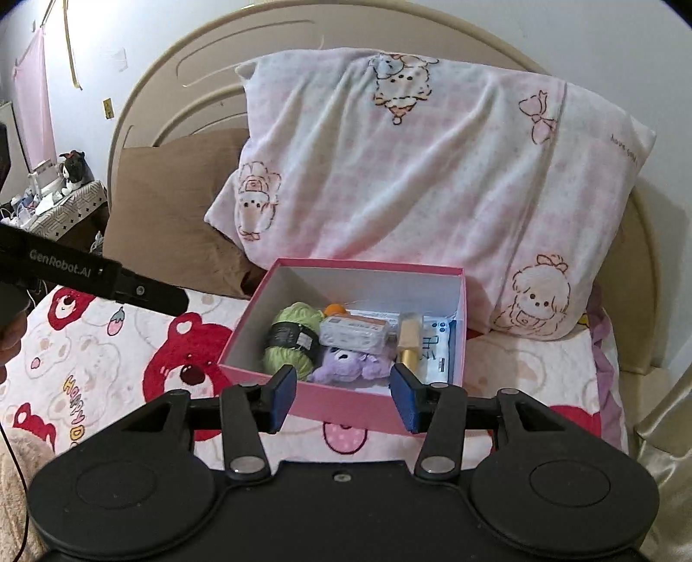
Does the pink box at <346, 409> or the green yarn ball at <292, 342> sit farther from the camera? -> The green yarn ball.
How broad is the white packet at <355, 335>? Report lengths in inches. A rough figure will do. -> 2 in.
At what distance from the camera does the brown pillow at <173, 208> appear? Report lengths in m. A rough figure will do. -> 0.61 m.
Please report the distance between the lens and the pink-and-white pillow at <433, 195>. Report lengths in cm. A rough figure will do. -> 41 cm.
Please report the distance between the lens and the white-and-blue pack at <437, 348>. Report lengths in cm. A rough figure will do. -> 43 cm.
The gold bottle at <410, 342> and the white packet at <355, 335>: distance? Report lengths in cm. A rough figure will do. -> 7 cm.
